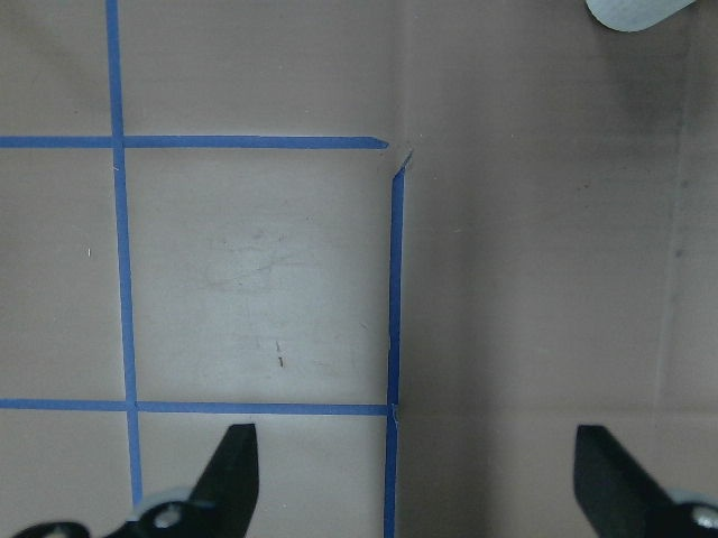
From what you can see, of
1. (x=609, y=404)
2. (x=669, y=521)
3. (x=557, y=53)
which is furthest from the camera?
(x=609, y=404)

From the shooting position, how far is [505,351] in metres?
0.466

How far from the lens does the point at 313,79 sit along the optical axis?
1.433 ft

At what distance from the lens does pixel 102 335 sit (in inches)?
18.42

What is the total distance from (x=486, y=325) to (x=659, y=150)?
20.9 cm

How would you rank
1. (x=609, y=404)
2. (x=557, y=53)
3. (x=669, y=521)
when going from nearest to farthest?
(x=669, y=521) → (x=557, y=53) → (x=609, y=404)

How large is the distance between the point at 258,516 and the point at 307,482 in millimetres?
59

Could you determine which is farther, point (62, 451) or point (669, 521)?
point (62, 451)

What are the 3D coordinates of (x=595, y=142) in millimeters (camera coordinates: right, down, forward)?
(197, -106, 441)

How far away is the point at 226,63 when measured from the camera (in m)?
0.436

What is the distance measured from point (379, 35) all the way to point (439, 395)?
317 millimetres

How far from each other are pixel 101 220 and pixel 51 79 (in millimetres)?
125

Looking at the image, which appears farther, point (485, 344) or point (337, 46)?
point (485, 344)

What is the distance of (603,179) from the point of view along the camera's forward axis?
44.5 centimetres

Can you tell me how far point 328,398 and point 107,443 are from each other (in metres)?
0.211

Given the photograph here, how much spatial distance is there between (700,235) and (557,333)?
14.9cm

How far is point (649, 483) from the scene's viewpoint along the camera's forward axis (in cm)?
11.3

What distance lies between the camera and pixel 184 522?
3.95 inches

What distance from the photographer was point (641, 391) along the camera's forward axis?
0.468 m

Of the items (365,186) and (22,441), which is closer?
(365,186)

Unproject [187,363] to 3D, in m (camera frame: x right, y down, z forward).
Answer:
(-0.160, 0.087, 0.470)

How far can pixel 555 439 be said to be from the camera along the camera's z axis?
476 mm

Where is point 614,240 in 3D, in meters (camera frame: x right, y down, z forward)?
(0.218, -0.024, 0.451)
